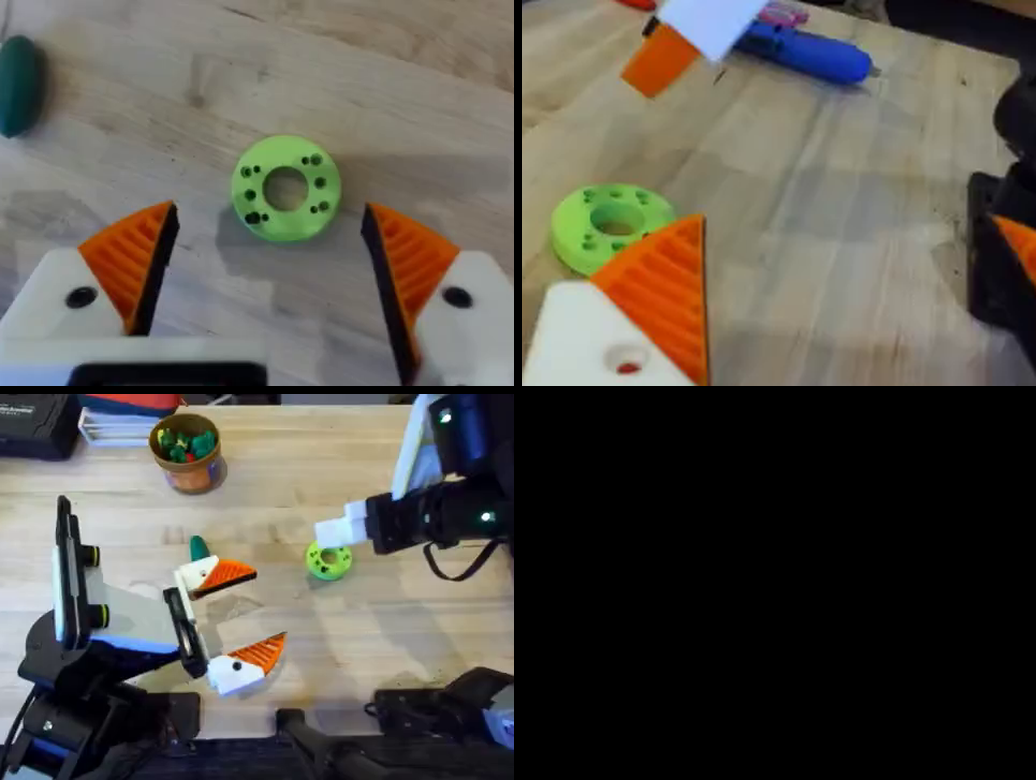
Q: Tell me how far into the scene pixel (891,289) sits, measured from the camera. Give it in m.
A: 0.439 m
Q: Quick check: how far is pixel (787,179) from pixel (604,103) (m)?
A: 0.198 m
Q: closer to camera: pixel (1034,300) or pixel (871,320)?
A: pixel (1034,300)
Q: Seen from the camera, which is farther off, pixel (787,179) or pixel (753,332)?
A: pixel (787,179)
Q: What is the depth value of pixel (827,269) (m)?
A: 0.440 m
Q: Checking: how far is pixel (604,103) from my camera right now (m)?
A: 0.566 m
Q: How far does pixel (827,269) sit from pixel (891,289) (m)?
A: 0.047 m
